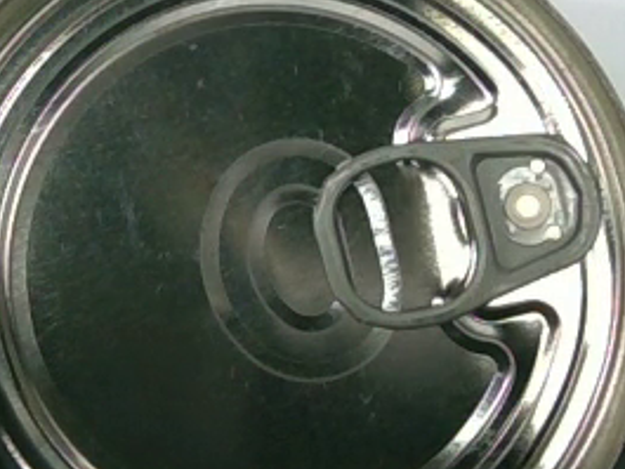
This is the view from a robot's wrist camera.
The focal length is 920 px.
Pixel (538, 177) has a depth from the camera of 0.101 m.
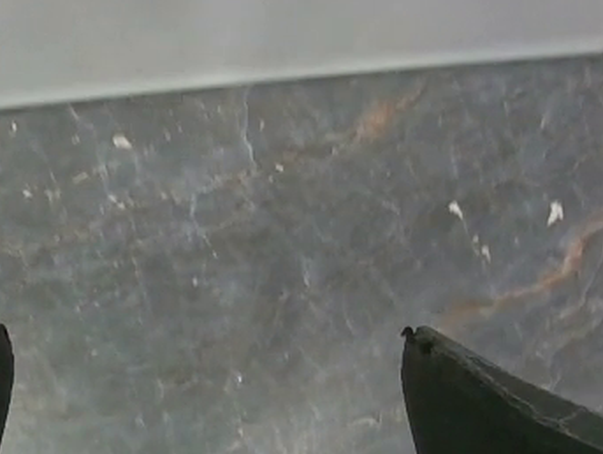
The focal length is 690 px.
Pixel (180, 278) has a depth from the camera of 0.317 m.
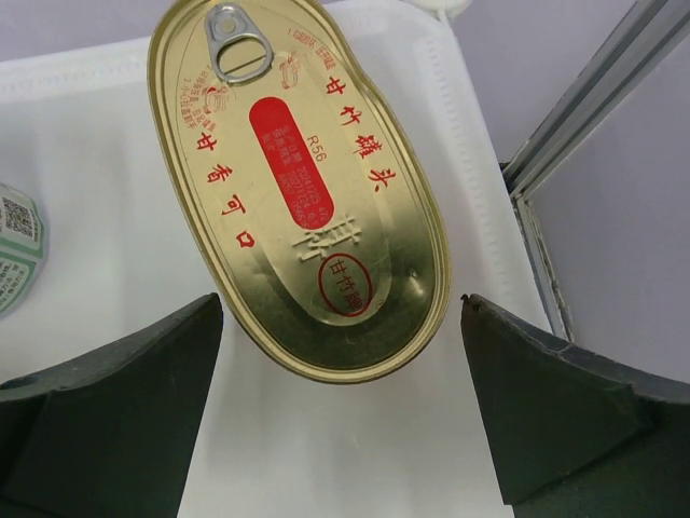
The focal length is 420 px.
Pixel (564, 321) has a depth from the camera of 0.507 m.
